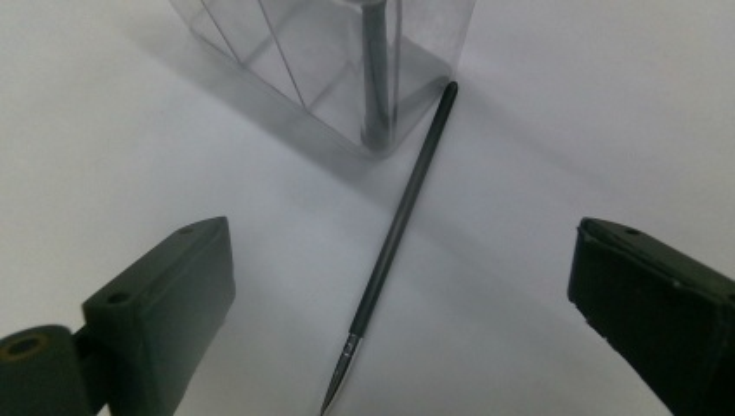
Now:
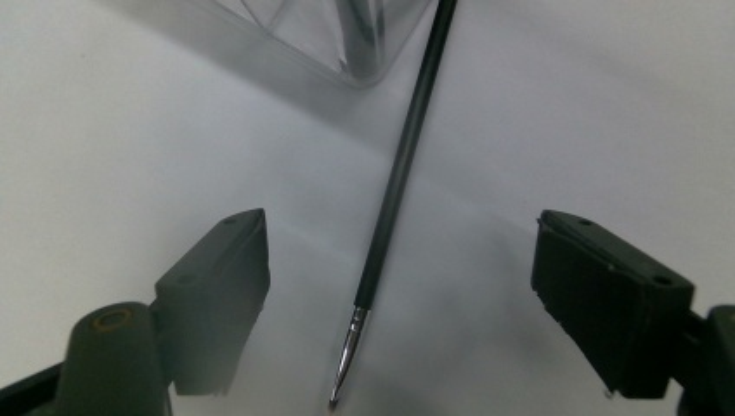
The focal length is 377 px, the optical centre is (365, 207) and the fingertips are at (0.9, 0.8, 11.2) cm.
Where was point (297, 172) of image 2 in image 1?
[314, 218]
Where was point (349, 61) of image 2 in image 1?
[367, 135]
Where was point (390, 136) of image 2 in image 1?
[394, 197]
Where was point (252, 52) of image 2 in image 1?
[293, 125]
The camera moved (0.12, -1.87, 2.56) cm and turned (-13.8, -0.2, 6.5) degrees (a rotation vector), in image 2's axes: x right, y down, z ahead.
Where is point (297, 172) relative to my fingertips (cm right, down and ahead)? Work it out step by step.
Match in image 1: (314, 218)
Lens distortion: small
With the camera's turn undone = (314, 218) rotated by (13.8, 0.2, -6.5) degrees = (311, 132)
Shift in y = 132 - 172 = -40 px
Pixels from centre = 132 - 207 = -75 px
Depth = (focal length × move down - pixels from centre × move ahead) / shift = (377 × (-1.87) - (-75) × 2.56) / (-40) = (-704.99 - (-192)) / (-40) = -512.99 / (-40) = 12.8 cm
Right of the camera = (x - centre x) × depth / focal length = (297 - 365) × 12.8 / 377 = -2.3 cm
Down from the camera = (y - centre y) × depth / focal length = (172 - 207) × 12.8 / 377 = -1.2 cm
Offset = (right, down, depth) - fingertips = (-2.3, -1.2, 12.8) - (0.9, 0.8, 11.2) = (-3.2, -2.0, 1.6) cm
If I closed now, would that point be between the fingertips? no
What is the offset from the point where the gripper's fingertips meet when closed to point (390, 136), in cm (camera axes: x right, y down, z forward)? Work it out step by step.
Match in image 1: (394, 197)
Lens distortion: small
With the camera's turn undone = (394, 197) rotated by (13.8, 0.2, -6.5) degrees = (390, 100)
Shift in y = 100 - 136 = -36 px
Pixels from centre = 100 - 207 = -107 px
Depth = (focal length × move down - pixels from centre × move ahead) / shift = (377 × (-1.87) - (-107) × 2.56) / (-36) = (-704.99 - (-273.92)) / (-36) = -431.07 / (-36) = 12.0 cm
Right of the camera = (x - centre x) × depth / focal length = (390 - 365) × 12.0 / 377 = 0.8 cm
Down from the camera = (y - centre y) × depth / focal length = (136 - 207) × 12.0 / 377 = -2.3 cm
Offset = (right, down, depth) - fingertips = (0.8, -2.3, 12.0) - (0.9, 0.8, 11.2) = (-0.1, -3.1, 0.8) cm
If I closed now, would that point be between the fingertips? no
